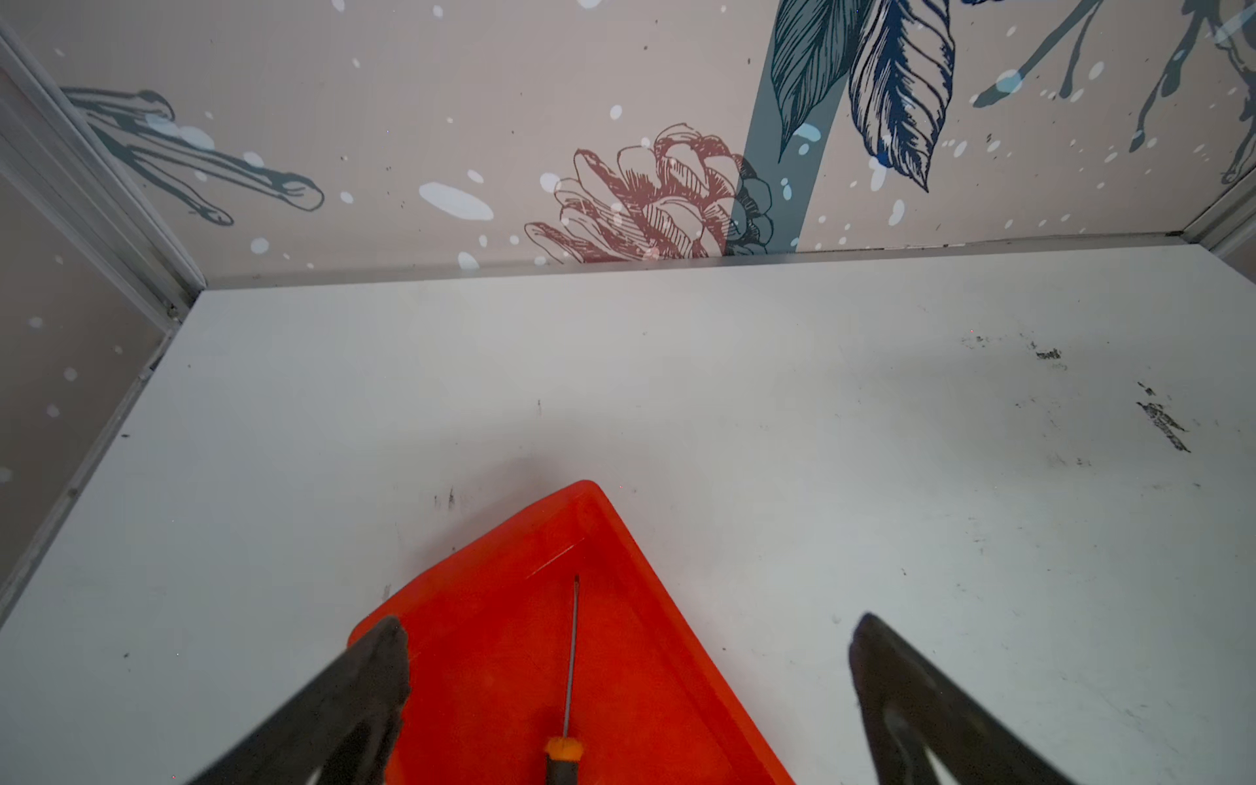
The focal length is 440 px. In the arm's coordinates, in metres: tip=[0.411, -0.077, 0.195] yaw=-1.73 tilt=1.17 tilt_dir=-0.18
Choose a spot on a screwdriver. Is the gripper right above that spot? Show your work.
Screwdriver: pixel (564, 750)
Spot straight below the gripper: (601, 724)
Error right in the image: about -0.017 m
Error up in the image: about -0.011 m
Image right, in the arm's axes = (cos(yaw), sin(yaw)) = (cos(-1.73), sin(-1.73)) = (-0.159, -0.987)
Image up, in the arm's axes = (-sin(yaw), cos(yaw)) = (0.987, -0.159)
Move = error right * image right + error up * image up = -0.017 * (-0.159, -0.987) + (-0.011) * (0.987, -0.159) = (-0.008, 0.019) m
Target = tip + move = (0.411, -0.077) + (-0.008, 0.019) = (0.403, -0.058) m
Length of the move = sqrt((-0.008)^2 + 0.019^2) = 0.021 m
Lined up (within 0.02 m)? 0.021 >= 0.02, so no
